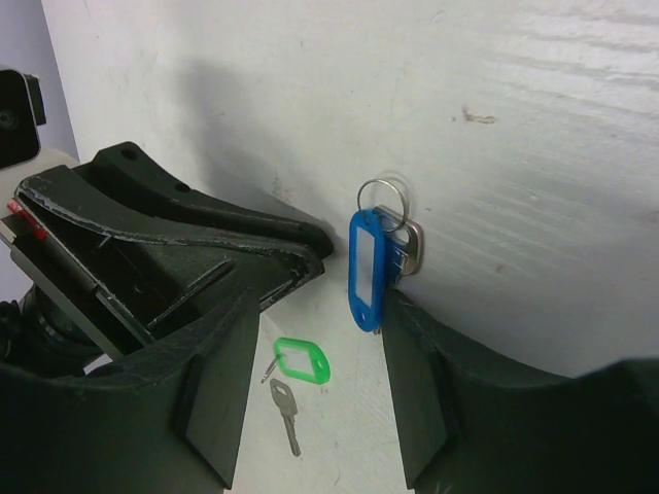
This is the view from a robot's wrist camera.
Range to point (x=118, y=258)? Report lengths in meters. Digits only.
0.17
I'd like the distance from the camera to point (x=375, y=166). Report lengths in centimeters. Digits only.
14
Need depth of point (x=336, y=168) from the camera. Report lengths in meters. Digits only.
0.15
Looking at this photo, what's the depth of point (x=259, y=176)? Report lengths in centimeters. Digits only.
20
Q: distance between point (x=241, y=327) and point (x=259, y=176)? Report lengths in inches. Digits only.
4
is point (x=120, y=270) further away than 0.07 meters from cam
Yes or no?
Yes
